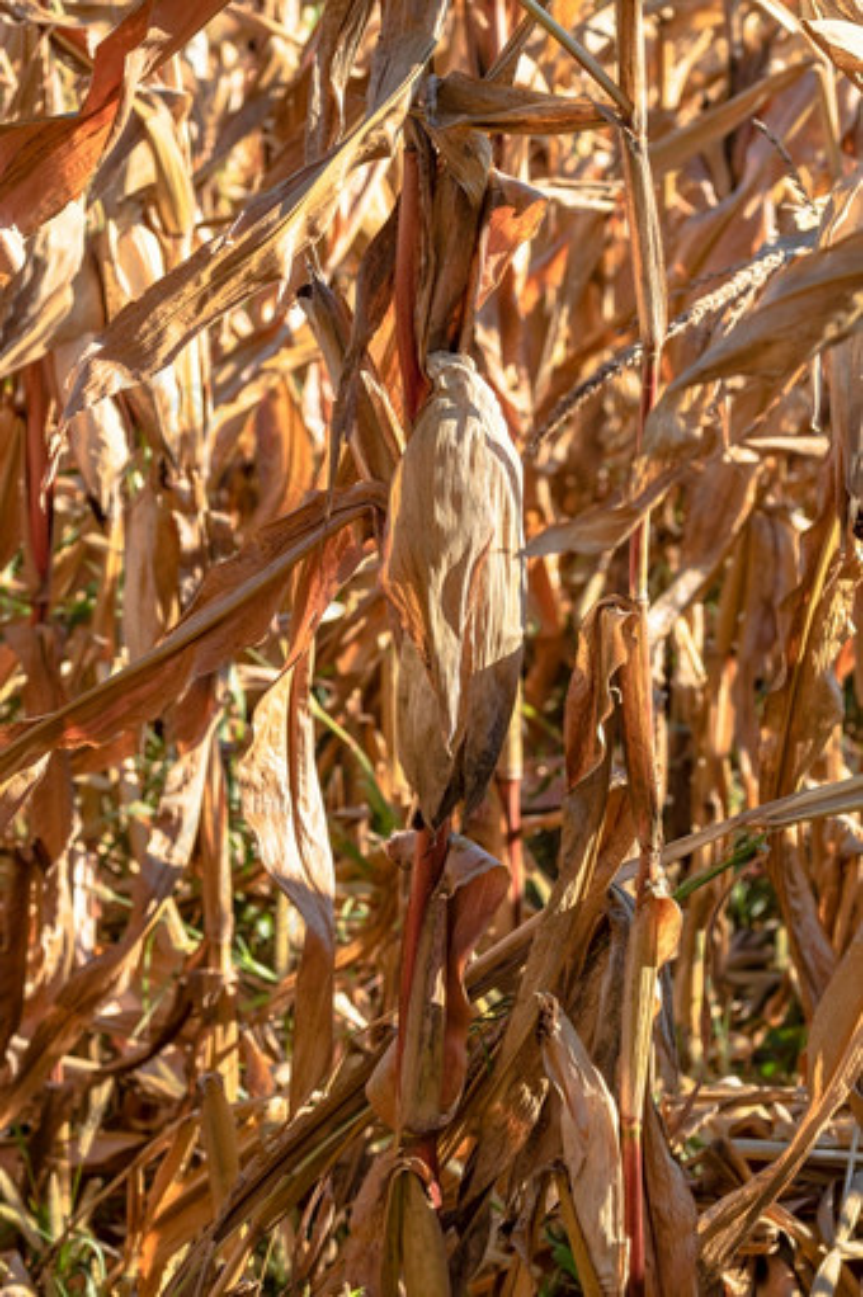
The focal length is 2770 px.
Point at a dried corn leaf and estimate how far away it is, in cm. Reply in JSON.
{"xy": [564, 894], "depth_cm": 143.2}
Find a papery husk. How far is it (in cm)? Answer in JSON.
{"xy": [458, 587], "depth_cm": 134.1}
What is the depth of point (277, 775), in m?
1.552
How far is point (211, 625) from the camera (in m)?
1.462
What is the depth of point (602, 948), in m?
1.455
